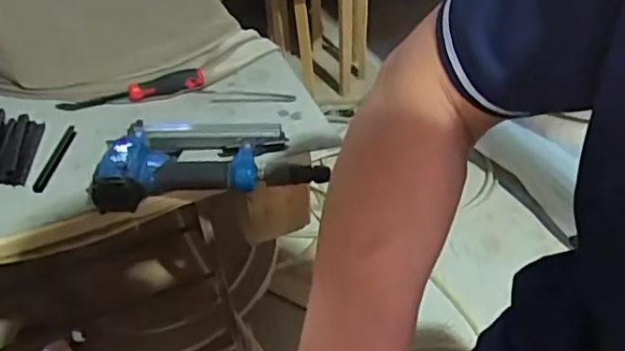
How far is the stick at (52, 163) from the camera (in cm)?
73.0
